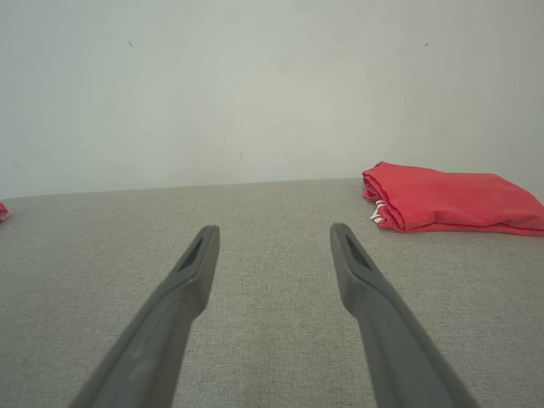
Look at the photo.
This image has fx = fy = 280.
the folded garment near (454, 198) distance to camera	0.329 meters
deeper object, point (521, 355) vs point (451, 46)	point (451, 46)
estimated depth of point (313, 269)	0.278 meters
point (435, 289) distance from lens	0.242 meters
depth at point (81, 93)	0.622 meters
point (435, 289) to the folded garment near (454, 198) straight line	0.143 meters
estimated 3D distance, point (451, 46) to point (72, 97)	0.785 meters
